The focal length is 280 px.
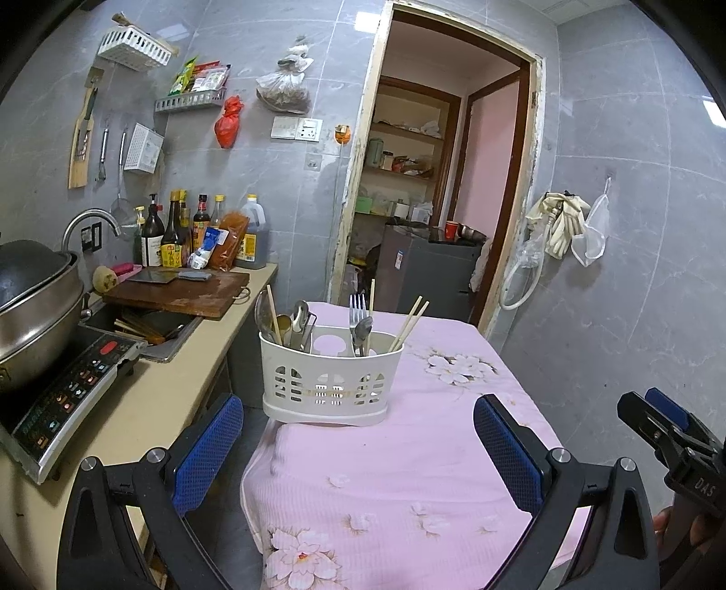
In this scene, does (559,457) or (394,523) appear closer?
(559,457)

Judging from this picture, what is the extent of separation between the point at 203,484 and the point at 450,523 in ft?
0.94

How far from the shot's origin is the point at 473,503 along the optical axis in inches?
10.50

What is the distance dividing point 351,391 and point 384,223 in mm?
2029

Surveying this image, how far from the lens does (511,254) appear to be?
105.6 cm

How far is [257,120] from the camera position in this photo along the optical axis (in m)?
0.76

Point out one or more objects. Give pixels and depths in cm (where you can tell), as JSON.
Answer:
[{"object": "lidded steel pot", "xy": [31, 308]}, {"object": "counter", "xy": [150, 409], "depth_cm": 30.4}, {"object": "table", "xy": [399, 489], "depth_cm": 28.9}, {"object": "white plastic utensil caddy", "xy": [330, 381], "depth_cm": 34.4}, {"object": "fork", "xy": [358, 308]}, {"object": "induction cooker", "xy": [68, 395]}]

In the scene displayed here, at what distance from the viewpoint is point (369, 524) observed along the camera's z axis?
0.23 meters

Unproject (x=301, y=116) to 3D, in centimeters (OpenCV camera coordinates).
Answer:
(-19.5, -68.4, 76.7)

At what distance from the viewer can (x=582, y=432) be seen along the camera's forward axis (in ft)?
2.17

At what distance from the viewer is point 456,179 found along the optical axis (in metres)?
1.91

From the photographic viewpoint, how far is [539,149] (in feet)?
2.79

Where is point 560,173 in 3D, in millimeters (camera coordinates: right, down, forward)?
(859, -608, 843)

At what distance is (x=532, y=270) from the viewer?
3.303 feet

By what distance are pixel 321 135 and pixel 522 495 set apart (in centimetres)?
102.5

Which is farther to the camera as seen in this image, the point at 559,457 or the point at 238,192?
the point at 238,192

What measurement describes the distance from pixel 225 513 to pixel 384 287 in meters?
1.49

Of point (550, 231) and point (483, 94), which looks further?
point (483, 94)
